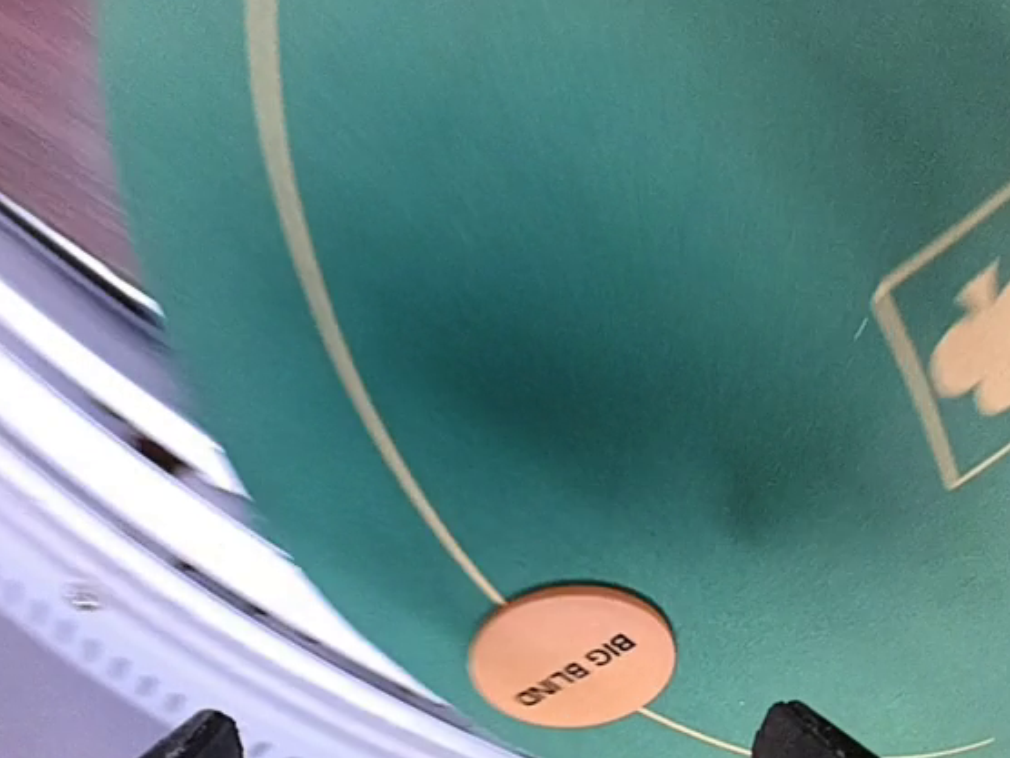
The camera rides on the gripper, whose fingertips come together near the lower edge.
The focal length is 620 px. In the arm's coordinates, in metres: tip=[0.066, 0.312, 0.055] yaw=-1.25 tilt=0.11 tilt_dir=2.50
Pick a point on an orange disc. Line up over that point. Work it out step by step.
Orange disc: pixel (571, 655)
Going straight down, the gripper lands at: (517, 585)
Offset right in the picture ≈ 0.012 m
Offset up in the picture ≈ -0.020 m
Picture right, in the arm's axes = (cos(yaw), sin(yaw)) = (cos(-1.25), sin(-1.25)) = (0.315, -0.949)
Picture up, in the arm's axes = (-sin(yaw), cos(yaw)) = (0.949, 0.315)
Move = offset right × picture right + offset up × picture up = 0.012 × (0.315, -0.949) + (-0.020) × (0.949, 0.315) = (-0.015, -0.018) m
Goal = tip + move = (0.066, 0.312) + (-0.015, -0.018) = (0.051, 0.294) m
Length of the move = √((-0.015)² + (-0.018)²) = 0.023 m
Already lined up (within 0.02 m)? 0.023 ≥ 0.02, so no
